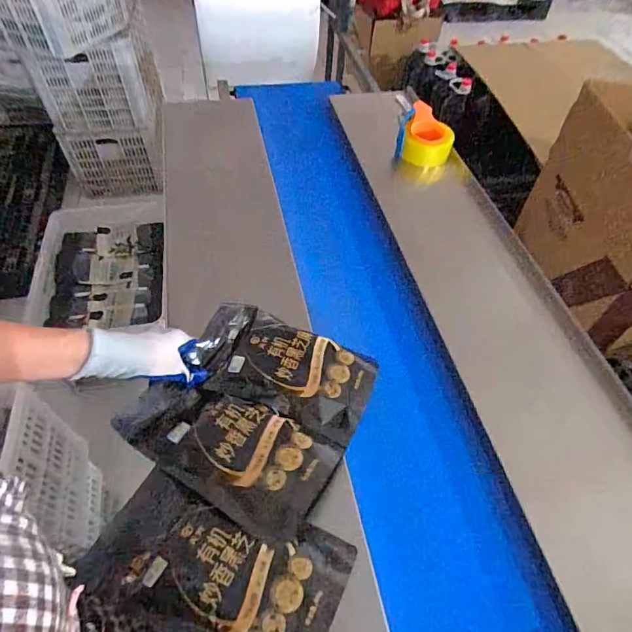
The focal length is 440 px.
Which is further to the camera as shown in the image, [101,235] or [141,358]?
[101,235]

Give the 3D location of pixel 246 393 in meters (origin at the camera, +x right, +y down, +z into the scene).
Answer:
(-0.090, 0.101, 0.569)

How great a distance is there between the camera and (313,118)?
1055 millimetres

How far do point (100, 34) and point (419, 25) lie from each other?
149.3 cm

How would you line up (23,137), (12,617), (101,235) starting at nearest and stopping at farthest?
(12,617) → (101,235) → (23,137)

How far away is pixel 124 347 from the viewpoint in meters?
0.488

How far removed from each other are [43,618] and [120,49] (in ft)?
5.953

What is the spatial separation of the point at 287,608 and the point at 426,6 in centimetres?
249.1

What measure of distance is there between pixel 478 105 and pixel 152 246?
1.451m

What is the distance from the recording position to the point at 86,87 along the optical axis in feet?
5.185

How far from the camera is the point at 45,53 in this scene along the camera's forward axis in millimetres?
1381

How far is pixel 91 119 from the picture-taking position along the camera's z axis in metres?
1.672

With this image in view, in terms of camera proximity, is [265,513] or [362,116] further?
[362,116]

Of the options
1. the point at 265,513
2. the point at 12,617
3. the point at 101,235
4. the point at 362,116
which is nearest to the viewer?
the point at 12,617

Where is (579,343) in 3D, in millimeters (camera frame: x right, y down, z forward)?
(414, 43, 684)

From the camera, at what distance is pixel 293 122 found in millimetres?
1042

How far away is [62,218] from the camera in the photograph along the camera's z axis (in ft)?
4.899

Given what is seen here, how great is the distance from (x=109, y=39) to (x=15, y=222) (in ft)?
2.610

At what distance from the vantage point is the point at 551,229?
1.517 m

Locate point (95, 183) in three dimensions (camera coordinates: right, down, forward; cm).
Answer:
(-95.7, -57.6, 189.3)

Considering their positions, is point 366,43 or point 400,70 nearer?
point 366,43

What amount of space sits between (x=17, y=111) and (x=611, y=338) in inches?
100.45

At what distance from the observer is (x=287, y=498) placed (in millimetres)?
494
